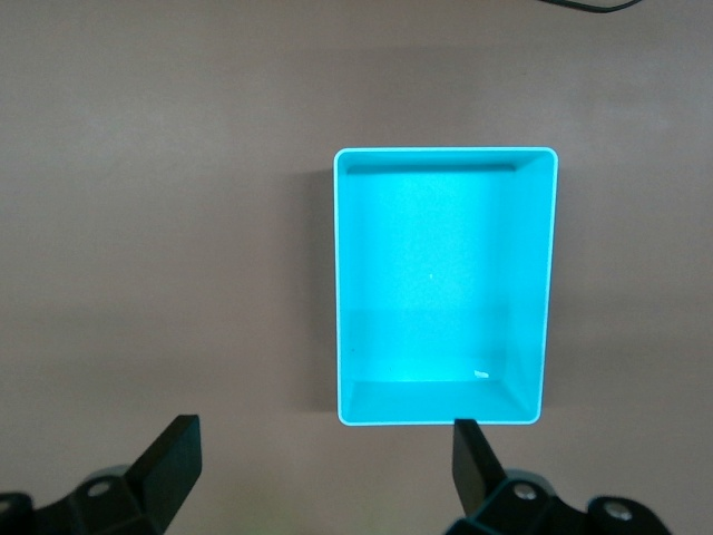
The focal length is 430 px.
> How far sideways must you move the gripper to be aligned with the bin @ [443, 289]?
127 mm to the right.
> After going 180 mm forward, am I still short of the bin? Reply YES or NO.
YES.
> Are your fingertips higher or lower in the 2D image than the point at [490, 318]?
Lower.
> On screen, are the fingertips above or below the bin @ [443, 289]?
Below.
